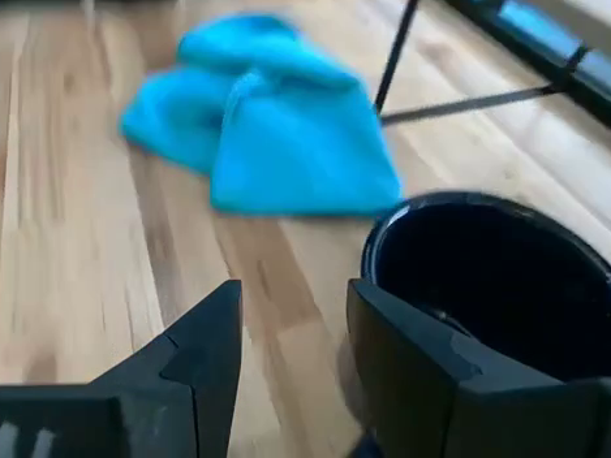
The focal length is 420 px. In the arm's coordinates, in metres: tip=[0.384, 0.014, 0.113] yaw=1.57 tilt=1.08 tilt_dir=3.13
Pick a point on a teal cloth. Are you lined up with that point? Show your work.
Teal cloth: pixel (255, 115)
Where the gripper would land, going straight down: (273, 434)
Gap right in the image ~ -0.011 m
Gap up in the image ~ 0.212 m
Image right, in the arm's axes = (cos(yaw), sin(yaw)) = (cos(1.57), sin(1.57)) = (0.001, 1.000)
Image up, in the arm's axes = (-sin(yaw), cos(yaw)) = (-1.000, 0.001)
Move = gap right * image right + gap up * image up = -0.011 * (0.001, 1.000) + 0.212 * (-1.000, 0.001) = (-0.212, -0.011) m
Target = tip + move = (0.384, 0.014) + (-0.212, -0.011) = (0.172, 0.003) m
Distance to move = sqrt((-0.212)**2 + (-0.011)**2) = 0.212 m
Lined up (within 0.02 m)? 0.212 >= 0.02, so no
